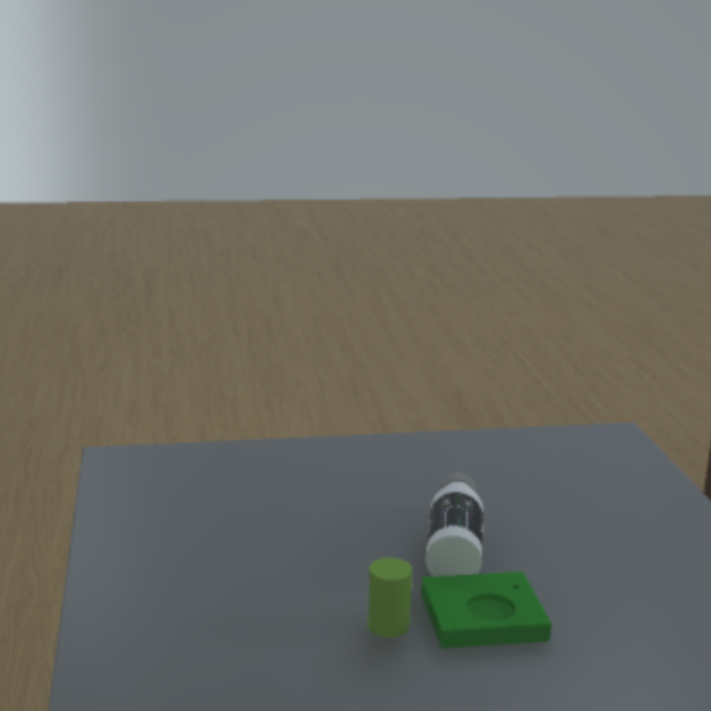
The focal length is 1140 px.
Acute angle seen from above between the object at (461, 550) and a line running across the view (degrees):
84
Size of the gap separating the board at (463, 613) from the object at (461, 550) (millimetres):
5
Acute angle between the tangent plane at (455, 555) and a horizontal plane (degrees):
90
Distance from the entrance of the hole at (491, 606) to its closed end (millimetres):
5
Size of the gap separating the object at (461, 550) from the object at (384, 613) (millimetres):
53
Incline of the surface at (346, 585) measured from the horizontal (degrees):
0
